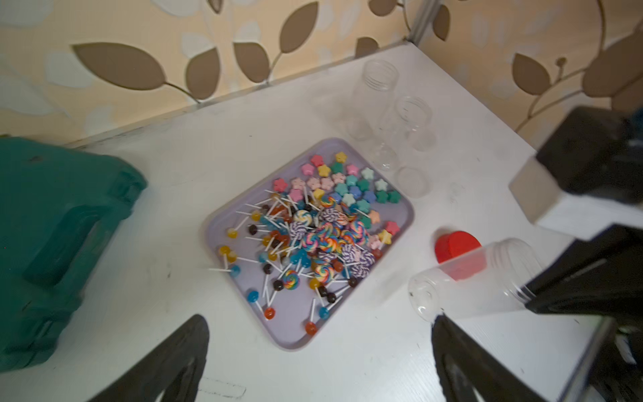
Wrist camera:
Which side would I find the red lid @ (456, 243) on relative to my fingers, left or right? right
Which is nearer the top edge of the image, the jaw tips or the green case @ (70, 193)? the green case @ (70, 193)
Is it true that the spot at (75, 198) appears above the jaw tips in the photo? yes
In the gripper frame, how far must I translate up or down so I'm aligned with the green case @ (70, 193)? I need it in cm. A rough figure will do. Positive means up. -4
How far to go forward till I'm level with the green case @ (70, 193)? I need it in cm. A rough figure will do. 20
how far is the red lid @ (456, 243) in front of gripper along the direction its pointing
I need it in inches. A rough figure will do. 9
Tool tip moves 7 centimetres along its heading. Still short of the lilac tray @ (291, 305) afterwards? yes
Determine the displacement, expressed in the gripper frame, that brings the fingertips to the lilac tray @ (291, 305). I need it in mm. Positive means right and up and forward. [-42, -178, 157]
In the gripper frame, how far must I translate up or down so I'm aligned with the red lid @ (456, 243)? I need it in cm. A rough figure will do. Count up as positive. -14
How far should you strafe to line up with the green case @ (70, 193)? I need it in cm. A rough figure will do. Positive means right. -32
